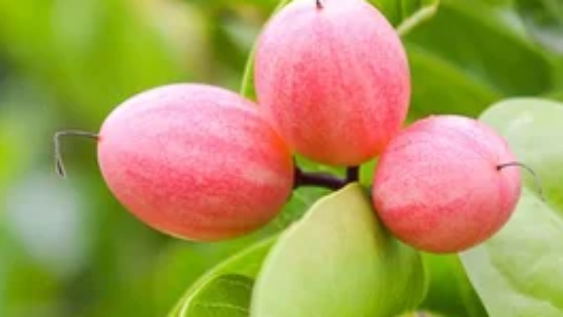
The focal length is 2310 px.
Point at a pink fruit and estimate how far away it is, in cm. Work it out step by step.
Position in the image: (196, 162)
Edges: (100, 135), (292, 190)
Apparent size = √((292 − 100)² + (190 − 135)²) = 200 px
Real size ≈ 2.1 cm
Depth = focal length × real size ÷ apparent size = 2310 × 2.1 ÷ 200 = 24.3 cm
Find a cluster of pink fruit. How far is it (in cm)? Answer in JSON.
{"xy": [236, 196], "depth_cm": 24.4}
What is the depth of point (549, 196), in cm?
26.4
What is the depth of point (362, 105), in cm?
24.1
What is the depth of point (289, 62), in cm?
24.0
